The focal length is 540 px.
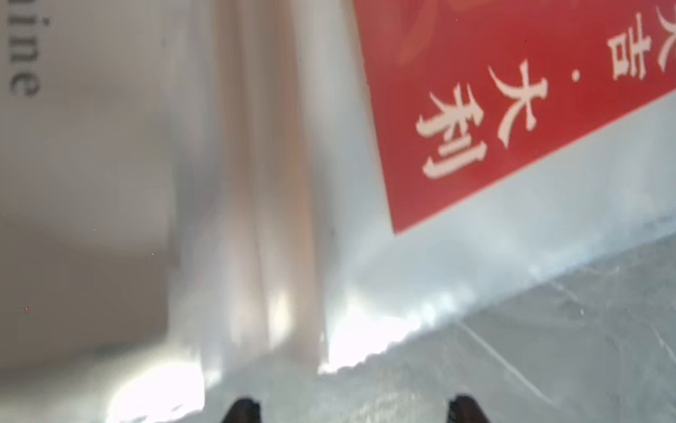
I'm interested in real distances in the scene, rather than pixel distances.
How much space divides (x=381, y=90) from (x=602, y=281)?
0.128 m

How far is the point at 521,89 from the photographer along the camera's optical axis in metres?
0.140

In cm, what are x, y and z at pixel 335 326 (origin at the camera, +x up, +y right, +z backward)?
(-2.3, 0.0, -12.5)

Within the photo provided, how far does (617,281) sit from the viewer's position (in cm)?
20.2

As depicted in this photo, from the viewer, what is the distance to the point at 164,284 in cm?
11.0

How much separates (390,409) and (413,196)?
67 millimetres

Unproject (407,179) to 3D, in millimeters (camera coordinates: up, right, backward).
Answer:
(8, 17, -127)

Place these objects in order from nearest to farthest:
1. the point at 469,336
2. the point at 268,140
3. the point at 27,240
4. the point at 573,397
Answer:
the point at 27,240 → the point at 268,140 → the point at 469,336 → the point at 573,397

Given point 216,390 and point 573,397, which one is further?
point 573,397

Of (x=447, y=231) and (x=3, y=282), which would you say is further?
(x=447, y=231)

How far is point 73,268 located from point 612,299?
0.596 ft

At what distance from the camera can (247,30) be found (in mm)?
112

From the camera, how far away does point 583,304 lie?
7.69 inches

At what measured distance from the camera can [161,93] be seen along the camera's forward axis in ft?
0.327

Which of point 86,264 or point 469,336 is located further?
point 469,336

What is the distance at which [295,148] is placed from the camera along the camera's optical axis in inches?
4.53

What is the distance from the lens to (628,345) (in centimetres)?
21.1

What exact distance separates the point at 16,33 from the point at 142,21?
2.0cm

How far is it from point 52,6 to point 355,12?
0.057 m

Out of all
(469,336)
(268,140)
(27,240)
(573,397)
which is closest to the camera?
(27,240)

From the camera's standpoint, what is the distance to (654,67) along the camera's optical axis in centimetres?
16.7

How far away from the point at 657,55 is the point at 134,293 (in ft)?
0.550

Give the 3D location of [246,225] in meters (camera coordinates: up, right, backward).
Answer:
(-0.002, -0.020, -0.120)
